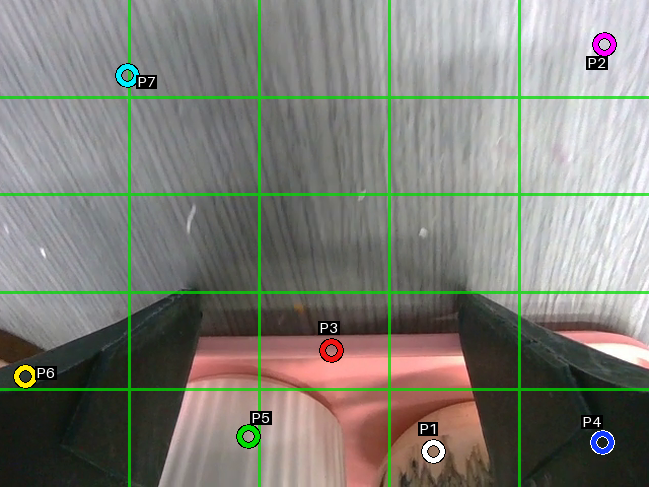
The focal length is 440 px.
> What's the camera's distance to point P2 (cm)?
around 10.2 cm
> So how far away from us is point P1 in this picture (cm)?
around 15.4 cm
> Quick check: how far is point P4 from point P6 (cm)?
around 9.7 cm
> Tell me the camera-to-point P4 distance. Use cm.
around 6.8 cm
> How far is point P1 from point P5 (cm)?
around 6.6 cm
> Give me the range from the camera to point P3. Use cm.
around 15.2 cm
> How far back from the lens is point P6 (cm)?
around 7.6 cm
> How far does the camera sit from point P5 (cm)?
around 13.8 cm
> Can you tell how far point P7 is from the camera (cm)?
around 10.7 cm
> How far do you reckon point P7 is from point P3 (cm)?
around 10.3 cm
